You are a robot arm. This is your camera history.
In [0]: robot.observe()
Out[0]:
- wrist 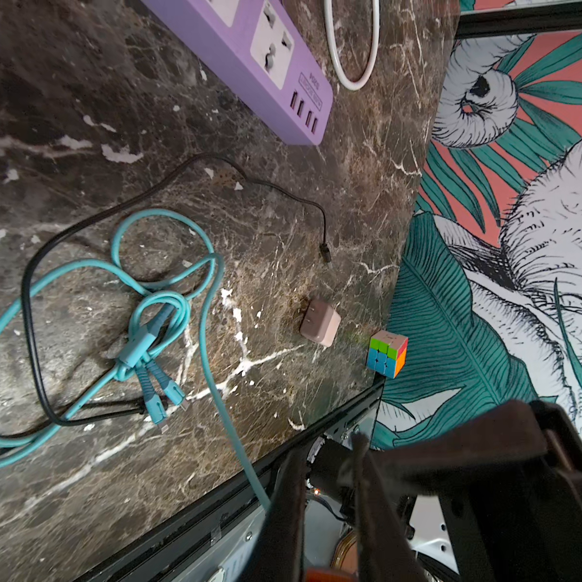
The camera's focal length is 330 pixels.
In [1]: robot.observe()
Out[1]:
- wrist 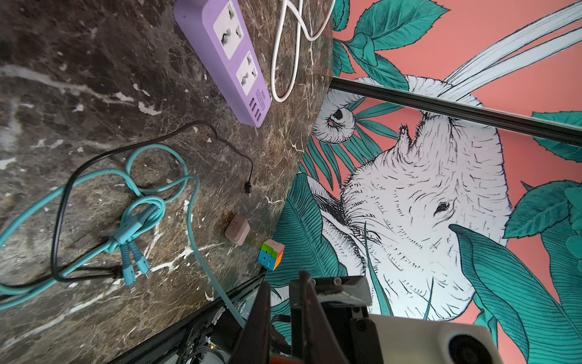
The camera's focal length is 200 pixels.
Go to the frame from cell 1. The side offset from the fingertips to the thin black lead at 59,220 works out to 145 millimetres left.
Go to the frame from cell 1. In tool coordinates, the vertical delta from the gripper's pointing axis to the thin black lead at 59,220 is 6 millimetres up.
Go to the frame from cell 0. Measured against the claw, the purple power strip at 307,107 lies left.
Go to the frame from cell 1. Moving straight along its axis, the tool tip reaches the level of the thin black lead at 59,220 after 43 millimetres.
